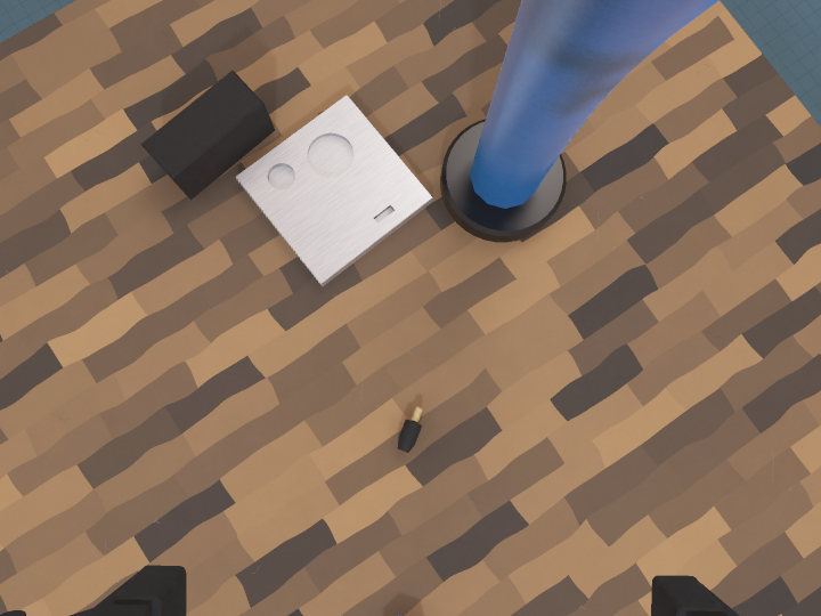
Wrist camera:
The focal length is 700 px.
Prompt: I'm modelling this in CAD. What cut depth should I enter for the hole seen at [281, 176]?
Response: Around 5 millimeters.

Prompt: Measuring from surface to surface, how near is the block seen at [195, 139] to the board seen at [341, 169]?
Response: Around 11 millimeters.

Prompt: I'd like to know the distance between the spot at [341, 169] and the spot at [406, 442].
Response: Around 201 millimeters.

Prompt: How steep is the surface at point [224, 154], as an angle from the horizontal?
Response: Around 90°.

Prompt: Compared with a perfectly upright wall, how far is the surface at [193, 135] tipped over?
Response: Around 90°.

